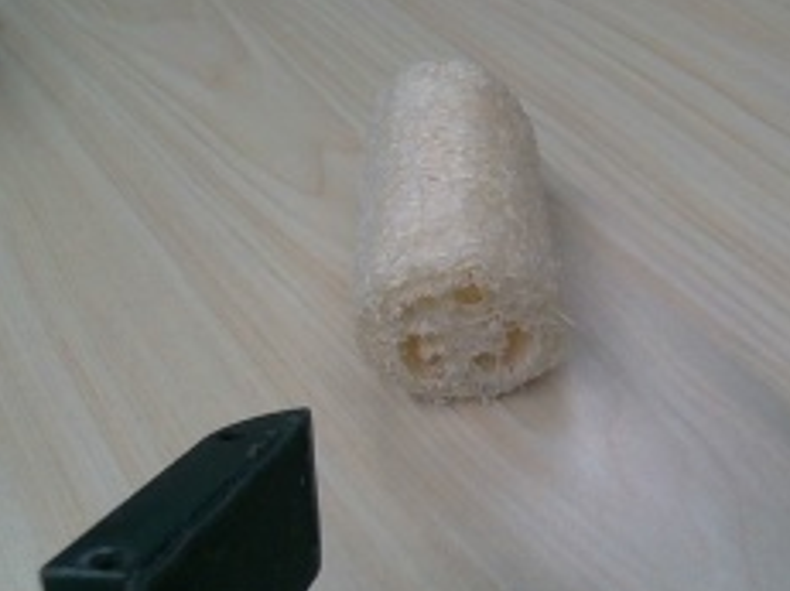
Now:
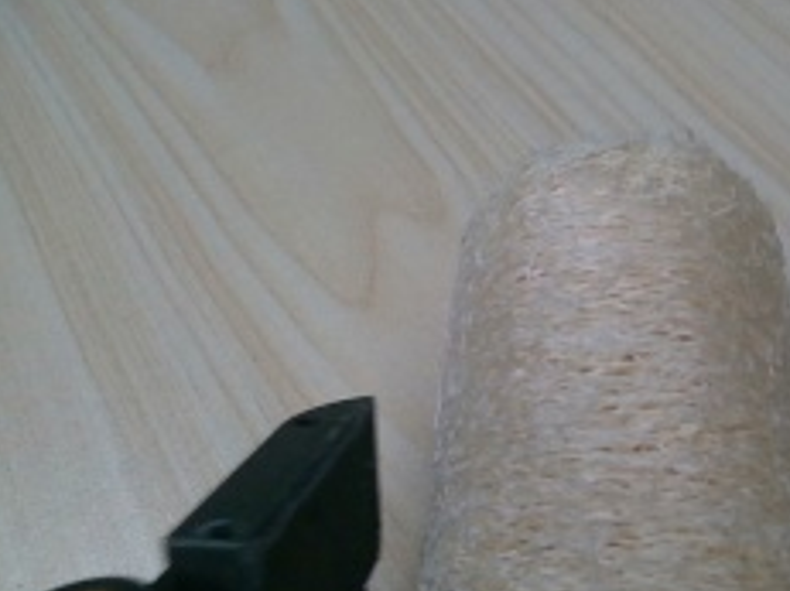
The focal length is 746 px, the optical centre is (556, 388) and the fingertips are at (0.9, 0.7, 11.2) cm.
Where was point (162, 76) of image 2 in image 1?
[179, 92]
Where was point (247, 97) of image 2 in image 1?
[236, 100]
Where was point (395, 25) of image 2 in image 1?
[324, 57]
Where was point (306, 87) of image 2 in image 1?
[272, 92]
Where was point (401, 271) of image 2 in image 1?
[338, 177]
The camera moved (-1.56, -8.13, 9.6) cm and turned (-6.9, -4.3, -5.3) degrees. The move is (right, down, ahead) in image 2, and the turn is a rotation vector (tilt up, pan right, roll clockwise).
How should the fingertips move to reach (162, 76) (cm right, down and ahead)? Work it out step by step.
Match in image 1: (179, 92)
Lens distortion: small
With the camera's turn undone = (179, 92) rotated by (6.9, 4.3, 5.3) degrees = (260, -38)
Parallax in y = -38 - 76 = -114 px
Pixels from centre = -38 - 388 = -426 px
Depth = (focal length * move down - pixels from centre * move ahead) / parallax = (746 * (-8.13) - (-426) * 9.6) / (-114) = (-6064.98 - (-4089.6)) / (-114) = -1975.38 / (-114) = 17.3 cm
Right of the camera = (x - centre x) * depth / focal length = (162 - 556) * 17.3 / 746 = -9.1 cm
Down from the camera = (y - centre y) * depth / focal length = (76 - 388) * 17.3 / 746 = -7.2 cm
From the fingertips = (right, down, depth) - fingertips = (-9.1, -7.2, 17.3) - (0.9, 0.7, 11.2) = (-10.0, -7.9, 6.1) cm
Between the fingers? no
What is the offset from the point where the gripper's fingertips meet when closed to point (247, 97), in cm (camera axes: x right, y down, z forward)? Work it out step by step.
Match in image 1: (236, 100)
Lens distortion: small
With the camera's turn undone = (236, 100) rotated by (6.9, 4.3, 5.3) degrees = (317, -26)
Parallax in y = -26 - 97 = -123 px
Pixels from centre = -26 - 388 = -414 px
Depth = (focal length * move down - pixels from centre * move ahead) / parallax = (746 * (-8.13) - (-414) * 9.6) / (-123) = (-6064.98 - (-3974.4)) / (-123) = -2090.58 / (-123) = 17.0 cm
Right of the camera = (x - centre x) * depth / focal length = (247 - 556) * 17.0 / 746 = -7.0 cm
Down from the camera = (y - centre y) * depth / focal length = (97 - 388) * 17.0 / 746 = -6.6 cm
From the fingertips = (right, down, depth) - fingertips = (-7.0, -6.6, 17.0) - (0.9, 0.7, 11.2) = (-7.9, -7.3, 5.8) cm
Between the fingers? no
